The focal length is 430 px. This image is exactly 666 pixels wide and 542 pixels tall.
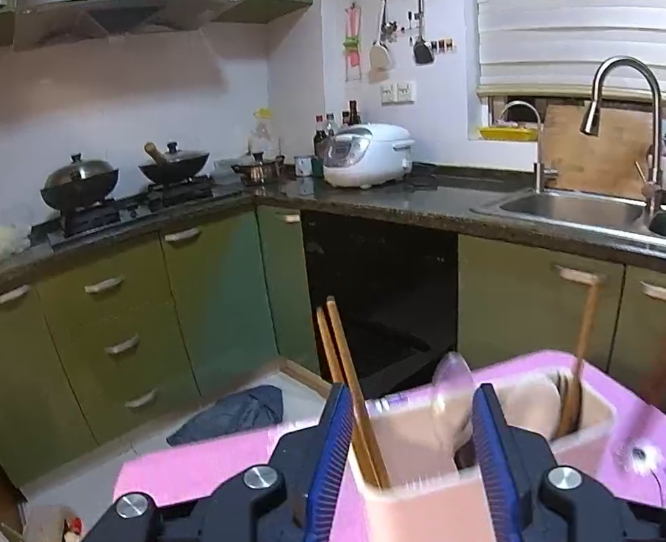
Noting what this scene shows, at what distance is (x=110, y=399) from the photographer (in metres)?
1.34

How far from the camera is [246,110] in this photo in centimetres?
207.7

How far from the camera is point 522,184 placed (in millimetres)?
1333

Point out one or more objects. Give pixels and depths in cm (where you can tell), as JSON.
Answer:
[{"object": "dark countertop", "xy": [415, 197]}, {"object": "white utensil holder", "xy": [457, 540], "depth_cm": 19.0}, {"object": "steel sink", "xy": [576, 211]}, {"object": "clear plastic spoon", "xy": [450, 393]}]

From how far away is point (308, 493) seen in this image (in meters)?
0.08

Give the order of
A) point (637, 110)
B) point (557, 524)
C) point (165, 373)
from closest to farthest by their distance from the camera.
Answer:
point (557, 524)
point (637, 110)
point (165, 373)

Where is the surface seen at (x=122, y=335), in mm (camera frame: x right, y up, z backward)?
(-730, -204, -1341)

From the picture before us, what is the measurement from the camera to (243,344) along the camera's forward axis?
1.71 metres

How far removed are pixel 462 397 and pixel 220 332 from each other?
149.0 cm

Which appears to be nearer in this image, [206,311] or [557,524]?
[557,524]

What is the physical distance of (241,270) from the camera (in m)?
1.63

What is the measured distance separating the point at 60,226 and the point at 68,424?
725 millimetres

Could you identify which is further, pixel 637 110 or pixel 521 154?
pixel 521 154

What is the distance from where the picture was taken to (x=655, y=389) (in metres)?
0.68

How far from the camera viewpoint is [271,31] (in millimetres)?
1994

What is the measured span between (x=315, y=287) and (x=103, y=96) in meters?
1.26

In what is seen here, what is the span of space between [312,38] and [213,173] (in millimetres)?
778

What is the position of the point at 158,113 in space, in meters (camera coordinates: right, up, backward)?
(-0.822, 0.715, -1.777)
